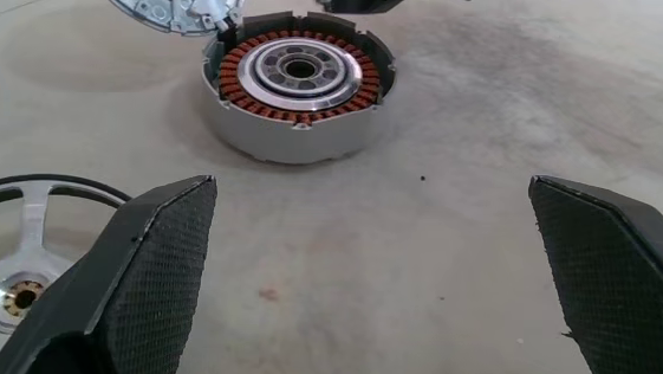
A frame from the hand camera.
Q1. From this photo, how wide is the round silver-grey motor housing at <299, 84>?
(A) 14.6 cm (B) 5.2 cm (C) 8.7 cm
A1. C

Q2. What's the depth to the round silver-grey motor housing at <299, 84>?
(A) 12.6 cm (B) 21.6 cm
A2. B

